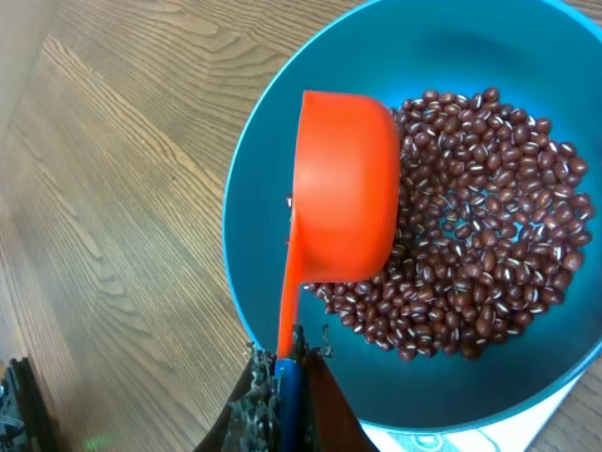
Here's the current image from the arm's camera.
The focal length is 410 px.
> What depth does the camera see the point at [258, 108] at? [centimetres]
19.9 centimetres.
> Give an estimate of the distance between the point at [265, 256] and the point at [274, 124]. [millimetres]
68 millimetres.
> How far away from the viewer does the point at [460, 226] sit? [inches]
7.3 inches.
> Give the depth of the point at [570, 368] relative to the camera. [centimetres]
11.2 centimetres.
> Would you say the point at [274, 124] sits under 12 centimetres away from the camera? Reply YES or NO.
NO.
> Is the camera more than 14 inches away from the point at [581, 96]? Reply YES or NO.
NO.
